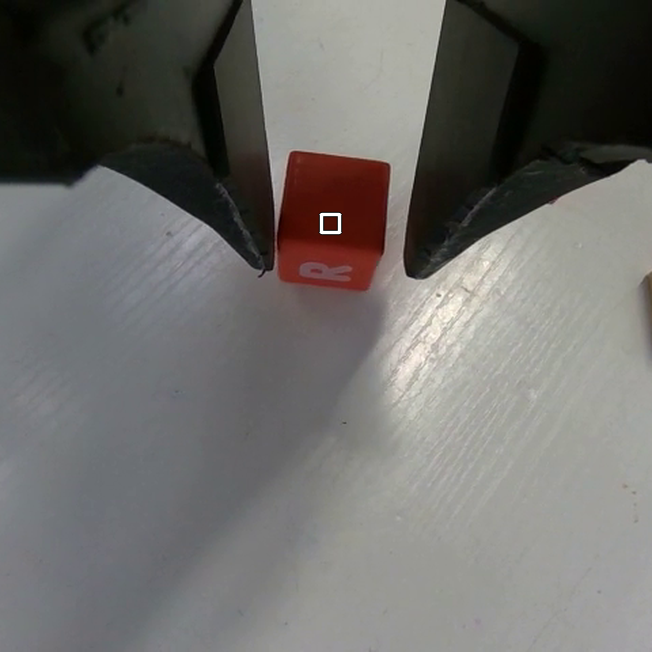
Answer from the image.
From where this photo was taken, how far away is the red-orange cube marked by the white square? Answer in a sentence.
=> The range from the camera to the red-orange cube marked by the white square is 14.0 centimeters.
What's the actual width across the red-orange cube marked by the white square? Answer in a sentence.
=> Side to side, the width of the red-orange cube marked by the white square is about 2.8 centimeters.
